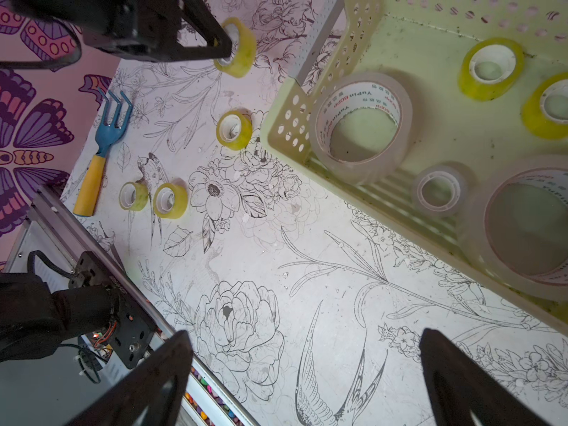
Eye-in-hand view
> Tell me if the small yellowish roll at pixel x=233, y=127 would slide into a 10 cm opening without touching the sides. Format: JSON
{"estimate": true}
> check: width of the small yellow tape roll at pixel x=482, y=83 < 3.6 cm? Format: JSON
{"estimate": false}
